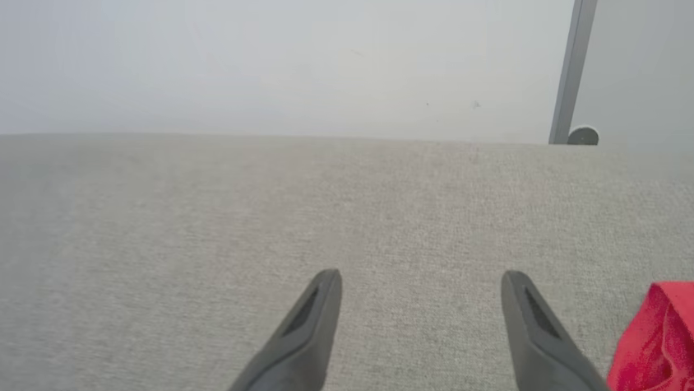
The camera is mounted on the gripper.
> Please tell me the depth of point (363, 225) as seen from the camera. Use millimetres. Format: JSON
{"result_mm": 266}
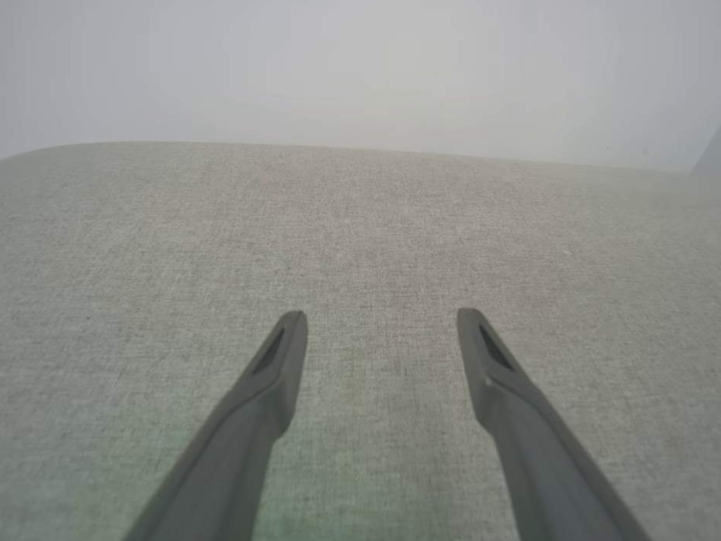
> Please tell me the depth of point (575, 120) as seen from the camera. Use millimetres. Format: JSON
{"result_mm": 510}
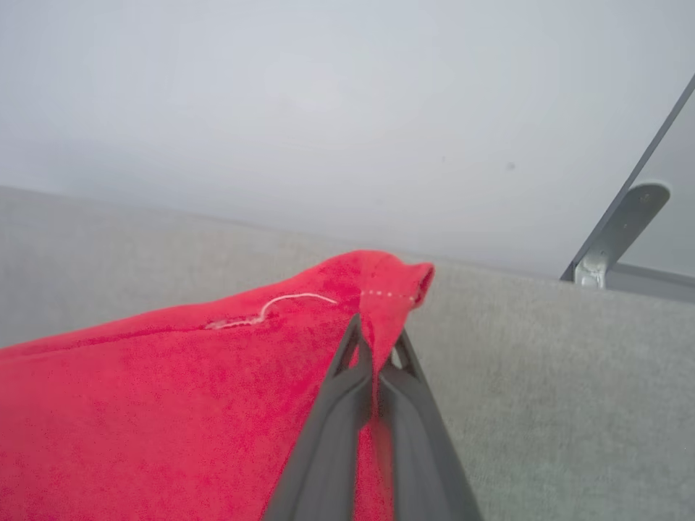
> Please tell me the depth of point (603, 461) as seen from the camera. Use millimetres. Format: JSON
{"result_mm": 169}
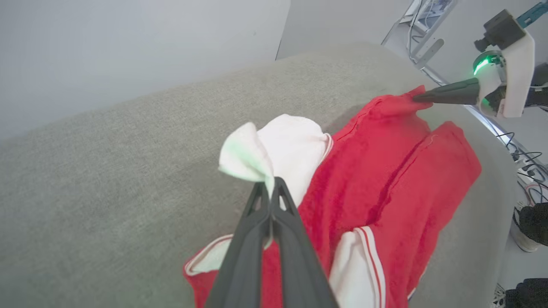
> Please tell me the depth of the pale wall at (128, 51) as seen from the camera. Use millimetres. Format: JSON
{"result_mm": 351}
